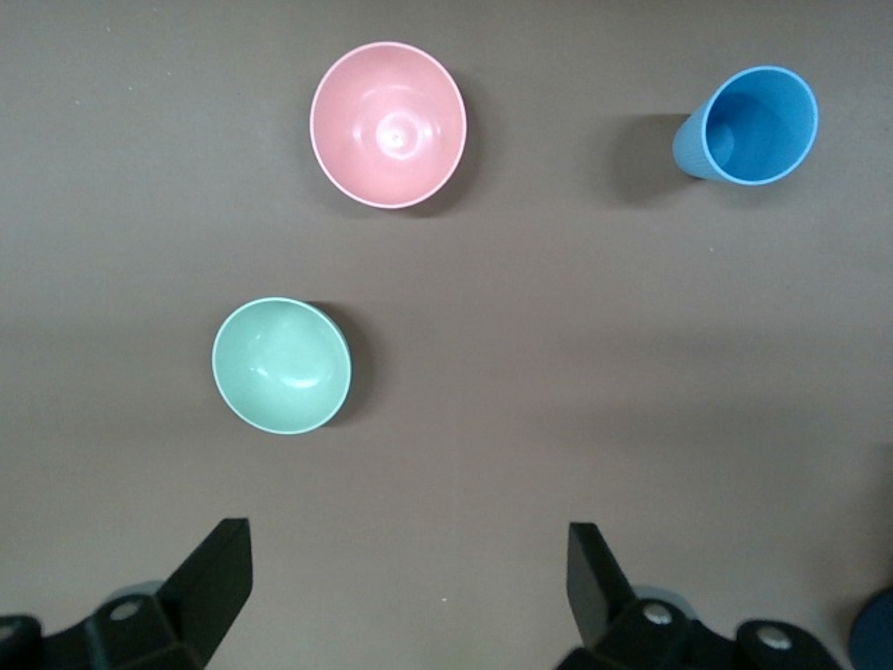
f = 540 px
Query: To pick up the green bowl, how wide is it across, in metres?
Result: 0.132 m
